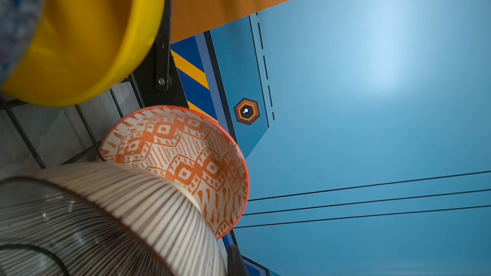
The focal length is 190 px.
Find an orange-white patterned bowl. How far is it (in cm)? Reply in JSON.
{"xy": [170, 141], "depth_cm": 18.1}
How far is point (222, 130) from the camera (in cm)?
13.3
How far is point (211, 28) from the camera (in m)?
0.30
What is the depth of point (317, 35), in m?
0.28
